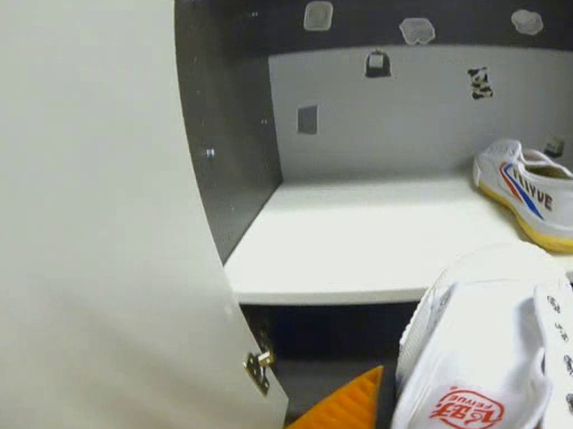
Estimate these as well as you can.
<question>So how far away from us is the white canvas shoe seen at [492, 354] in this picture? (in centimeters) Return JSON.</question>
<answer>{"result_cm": 9.9}</answer>
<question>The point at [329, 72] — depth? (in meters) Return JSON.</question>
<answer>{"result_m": 0.458}</answer>
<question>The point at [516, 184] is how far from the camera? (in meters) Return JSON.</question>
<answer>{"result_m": 0.300}</answer>
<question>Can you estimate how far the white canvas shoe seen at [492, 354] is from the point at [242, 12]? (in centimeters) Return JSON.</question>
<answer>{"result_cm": 43.0}</answer>
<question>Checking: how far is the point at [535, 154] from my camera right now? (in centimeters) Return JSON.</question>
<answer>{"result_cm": 30.6}</answer>
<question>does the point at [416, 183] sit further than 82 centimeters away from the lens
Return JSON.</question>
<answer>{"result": false}</answer>
